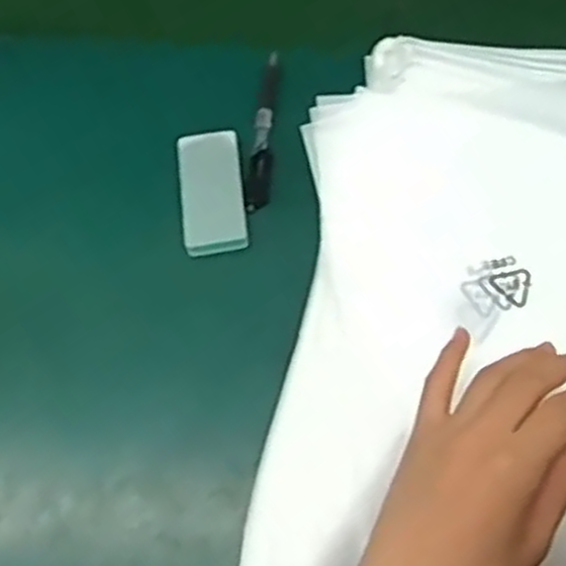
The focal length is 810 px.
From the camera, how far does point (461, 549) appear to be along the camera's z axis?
345 millimetres

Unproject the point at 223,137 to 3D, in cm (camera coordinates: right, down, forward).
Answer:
(-4.2, -10.5, 58.4)

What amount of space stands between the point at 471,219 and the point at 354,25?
33.6cm

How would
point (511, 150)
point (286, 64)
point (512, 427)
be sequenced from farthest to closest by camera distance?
point (286, 64)
point (511, 150)
point (512, 427)

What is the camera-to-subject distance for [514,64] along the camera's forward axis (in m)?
0.552

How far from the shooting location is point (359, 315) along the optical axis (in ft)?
1.593

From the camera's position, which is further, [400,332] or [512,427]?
[400,332]

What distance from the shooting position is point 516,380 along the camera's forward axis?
1.245 ft

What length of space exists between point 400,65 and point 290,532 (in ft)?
1.002

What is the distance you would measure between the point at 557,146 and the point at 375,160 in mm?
121

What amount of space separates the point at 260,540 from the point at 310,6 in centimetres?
51.3

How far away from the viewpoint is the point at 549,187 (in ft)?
1.629

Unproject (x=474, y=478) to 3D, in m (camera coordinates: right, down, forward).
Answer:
(0.081, 0.082, 0.345)

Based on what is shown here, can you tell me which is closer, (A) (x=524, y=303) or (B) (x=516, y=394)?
(B) (x=516, y=394)

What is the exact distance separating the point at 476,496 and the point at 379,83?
11.97 inches

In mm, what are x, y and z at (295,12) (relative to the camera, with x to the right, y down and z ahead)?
(12, -268, 783)

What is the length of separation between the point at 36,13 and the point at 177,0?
14.8 cm

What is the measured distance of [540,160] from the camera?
507 millimetres

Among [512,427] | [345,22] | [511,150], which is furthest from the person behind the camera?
[345,22]

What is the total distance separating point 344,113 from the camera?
1.734ft

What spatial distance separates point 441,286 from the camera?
0.482m

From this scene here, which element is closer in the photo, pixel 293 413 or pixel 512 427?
pixel 512 427

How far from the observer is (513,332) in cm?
45.9
